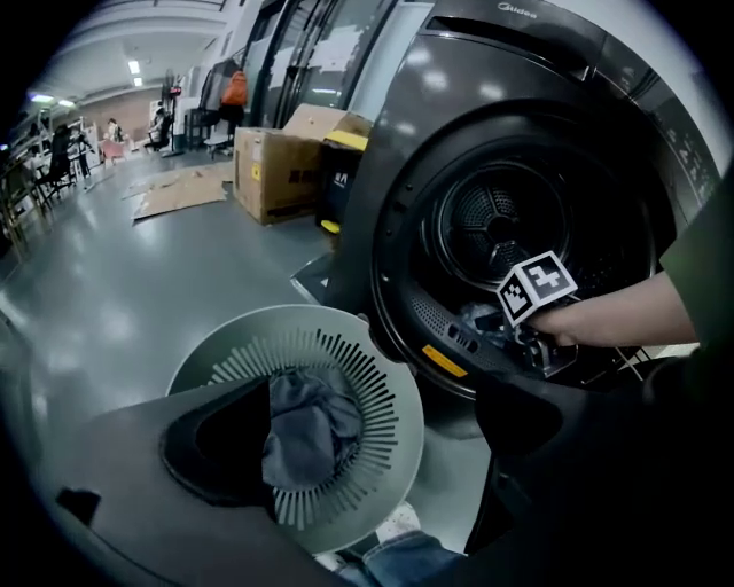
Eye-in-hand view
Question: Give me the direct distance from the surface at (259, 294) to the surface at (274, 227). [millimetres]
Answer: That's roughly 490 mm.

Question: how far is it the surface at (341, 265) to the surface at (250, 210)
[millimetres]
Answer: approx 936 mm

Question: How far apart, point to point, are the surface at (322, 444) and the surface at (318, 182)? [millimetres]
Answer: Straight line: 1210 mm.

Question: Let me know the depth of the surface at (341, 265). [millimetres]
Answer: That's 327 mm.

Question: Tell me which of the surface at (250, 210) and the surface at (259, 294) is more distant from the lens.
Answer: The surface at (250, 210) sits farther back.

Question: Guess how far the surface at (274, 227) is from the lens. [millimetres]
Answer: The camera is 865 mm from the surface at (274, 227).

